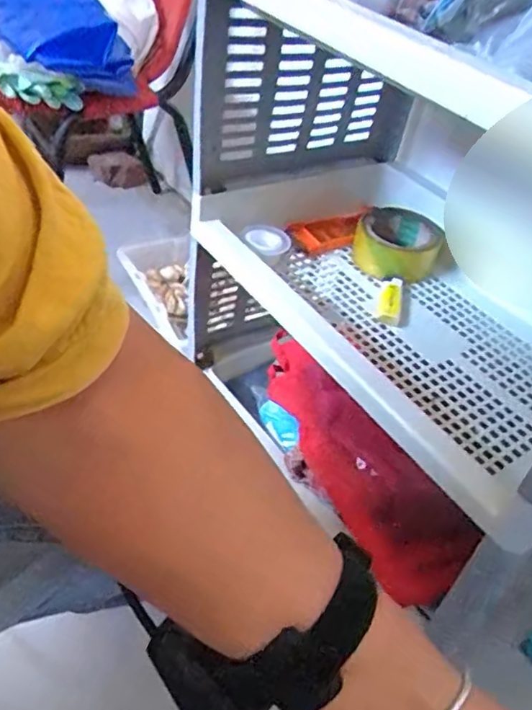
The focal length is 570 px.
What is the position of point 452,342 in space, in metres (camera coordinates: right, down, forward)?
(0.192, -0.013, 0.587)

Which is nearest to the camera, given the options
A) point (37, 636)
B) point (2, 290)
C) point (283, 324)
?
point (2, 290)

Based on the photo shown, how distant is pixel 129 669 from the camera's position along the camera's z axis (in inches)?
23.48

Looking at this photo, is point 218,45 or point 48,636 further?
point 48,636

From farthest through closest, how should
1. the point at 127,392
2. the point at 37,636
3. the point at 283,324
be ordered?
1. the point at 37,636
2. the point at 283,324
3. the point at 127,392

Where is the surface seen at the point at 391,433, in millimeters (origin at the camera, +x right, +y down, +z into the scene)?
(99, 62, 447)

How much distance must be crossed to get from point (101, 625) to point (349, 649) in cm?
45.5

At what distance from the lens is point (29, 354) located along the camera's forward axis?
0.179m

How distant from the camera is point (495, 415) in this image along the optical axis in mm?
516

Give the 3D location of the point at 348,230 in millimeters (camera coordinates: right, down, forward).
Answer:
(99, -150, 691)

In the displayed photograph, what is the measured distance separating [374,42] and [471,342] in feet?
1.146

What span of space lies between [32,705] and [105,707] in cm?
7.1

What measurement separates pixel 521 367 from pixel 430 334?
95 mm

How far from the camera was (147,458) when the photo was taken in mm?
217

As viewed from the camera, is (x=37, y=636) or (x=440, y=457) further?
(x=37, y=636)

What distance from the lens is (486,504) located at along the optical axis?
0.383m

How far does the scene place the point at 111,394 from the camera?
0.219 metres

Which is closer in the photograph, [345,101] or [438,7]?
[438,7]

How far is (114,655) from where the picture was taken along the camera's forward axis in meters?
0.601

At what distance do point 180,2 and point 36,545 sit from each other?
2.895ft

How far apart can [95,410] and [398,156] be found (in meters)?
0.644

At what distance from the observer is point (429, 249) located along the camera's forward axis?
2.117 feet

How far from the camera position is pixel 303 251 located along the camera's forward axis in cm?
65.4
